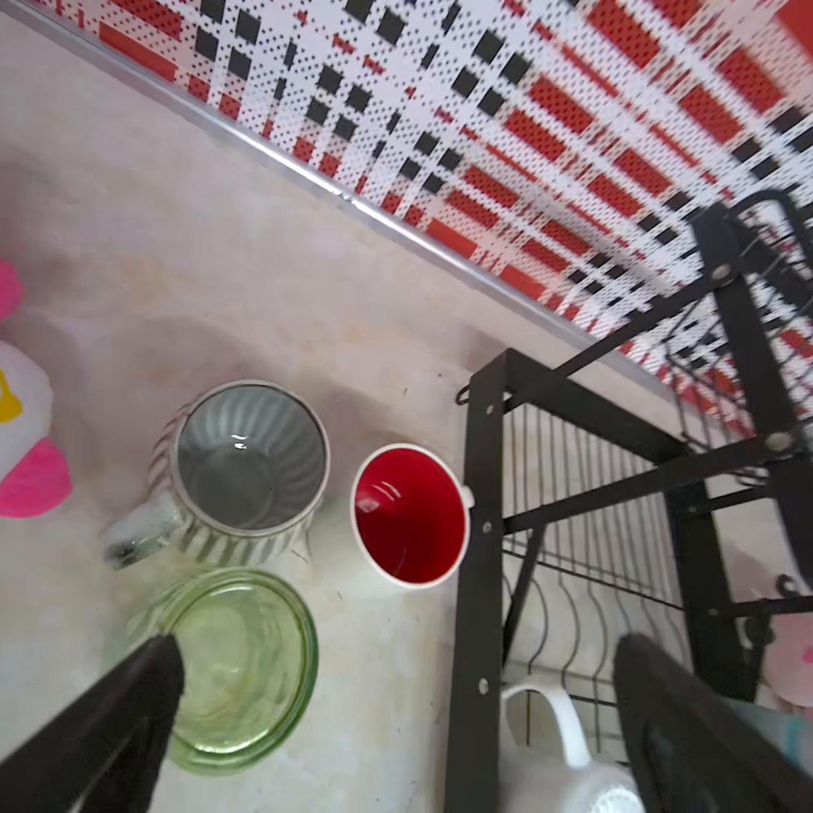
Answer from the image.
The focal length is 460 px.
[request] Along the gripper's pointing direction, would the red mug at column 409, row 513 lie beyond a 0.1 meters advance? Return a boolean.
[reply] true
[request] What is the lateral distance, with direction, from the gripper tips to the ribbed mug at column 250, row 458? In m, please. No need to be exact.
[reply] left 0.09 meters
[request] Is the ribbed mug at column 250, row 458 beyond where the jaws end up after a 0.09 meters advance along their pointing direction? Return a boolean.
[reply] true
[request] What direction, left or right, puts the gripper in line with the red mug at column 409, row 513?
[reply] right
